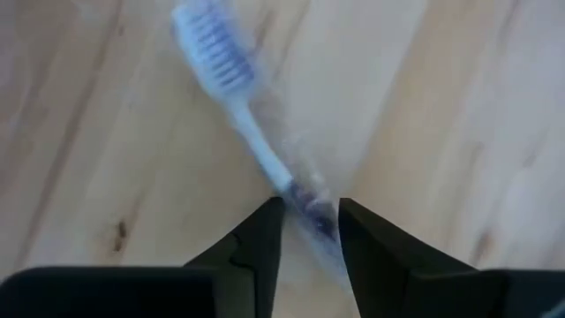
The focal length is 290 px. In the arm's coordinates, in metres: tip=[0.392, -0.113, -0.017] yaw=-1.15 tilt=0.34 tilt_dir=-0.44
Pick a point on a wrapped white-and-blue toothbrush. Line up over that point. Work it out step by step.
Wrapped white-and-blue toothbrush: at (252, 132)
Going straight down, the gripper lands at: (309, 208)
Gap right in the image ~ -0.022 m
Gap up in the image ~ 0.029 m
Image right, in the arm's axes = (cos(yaw), sin(yaw)) = (cos(-1.15), sin(-1.15)) = (0.408, -0.913)
Image up, in the arm's axes = (-sin(yaw), cos(yaw)) = (0.913, 0.408)
Move = gap right * image right + gap up * image up = -0.022 * (0.408, -0.913) + 0.029 * (0.913, 0.408) = (0.018, 0.032) m
Goal = tip + move = (0.392, -0.113) + (0.018, 0.032) = (0.410, -0.081) m
Length of the move = sqrt(0.018**2 + 0.032**2) = 0.037 m
Lined up already (within 0.02 m)? 0.037 >= 0.02, so no
